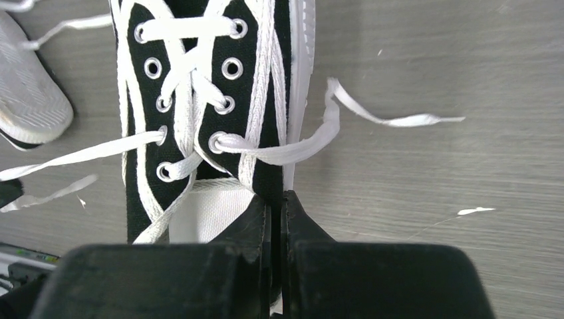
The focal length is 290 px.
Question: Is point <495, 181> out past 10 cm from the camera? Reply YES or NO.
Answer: YES

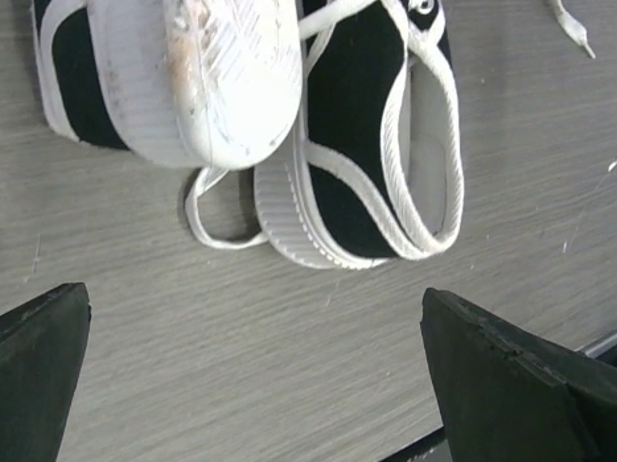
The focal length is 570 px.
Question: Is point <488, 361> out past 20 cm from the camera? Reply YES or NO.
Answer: NO

